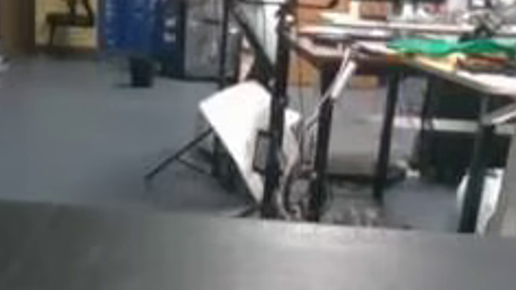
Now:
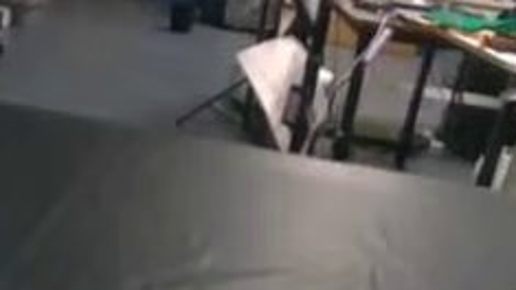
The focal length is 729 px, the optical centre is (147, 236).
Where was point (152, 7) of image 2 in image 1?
[110, 64]
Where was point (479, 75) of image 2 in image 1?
[446, 100]
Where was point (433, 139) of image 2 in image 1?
[408, 169]
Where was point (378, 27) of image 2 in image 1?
[341, 61]
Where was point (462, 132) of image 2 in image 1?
[437, 159]
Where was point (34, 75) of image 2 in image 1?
out of view
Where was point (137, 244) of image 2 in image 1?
out of view
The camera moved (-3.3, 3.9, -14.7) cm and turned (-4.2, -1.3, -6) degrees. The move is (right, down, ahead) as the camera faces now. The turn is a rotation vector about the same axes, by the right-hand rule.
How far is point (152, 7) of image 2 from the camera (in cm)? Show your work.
Match in image 1: (110, 64)
Lens distortion: small
Without the rotation = (110, 64) rotated by (4.2, 1.3, 6) degrees = (147, 5)
Disparity in x = 147 - 152 = -5 px, too small to triangulate
Depth by eye ≈ 673.5 cm
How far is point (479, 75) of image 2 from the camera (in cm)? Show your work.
Match in image 1: (446, 100)
Lens distortion: small
Without the rotation = (446, 100) rotated by (4.2, 1.3, 6) degrees = (486, 76)
Disparity in x = 486 - 479 = 7 px, too small to triangulate
Depth by eye ≈ 369.6 cm
